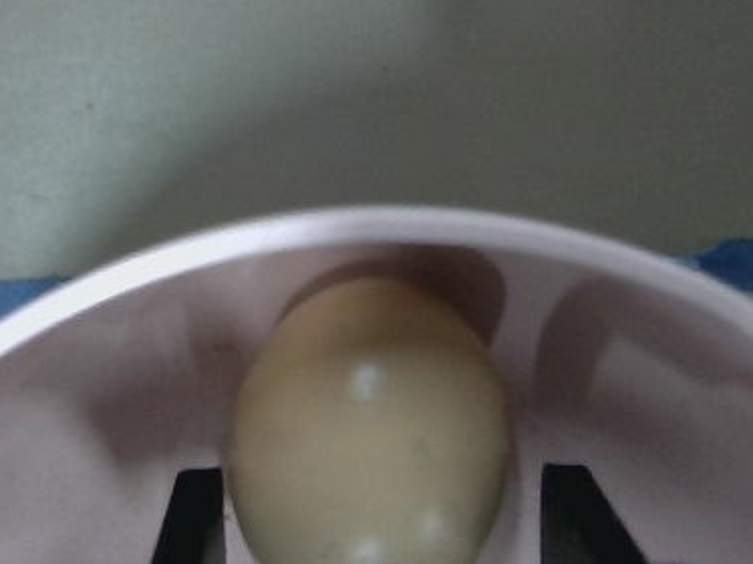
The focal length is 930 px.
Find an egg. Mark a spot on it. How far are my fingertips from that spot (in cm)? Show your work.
Where the fingertips would meet: at (379, 522), depth ≈ 16.0 cm
Egg: at (367, 456), depth ≈ 13.8 cm
Ahead = object depth − fingertip depth = 13.8 − 16.0 = -2.2 cm
Right of the fingertips ≈ -0.4 cm
Down from the fingertips ≈ -1.8 cm
Total distance = √(ahead² + right² + down²) = √((-2.2)² + (-0.4)² + (-1.8)²) = 2.9 cm
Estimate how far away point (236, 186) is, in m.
0.166
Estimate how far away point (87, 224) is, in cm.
16.7
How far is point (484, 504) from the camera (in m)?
0.142
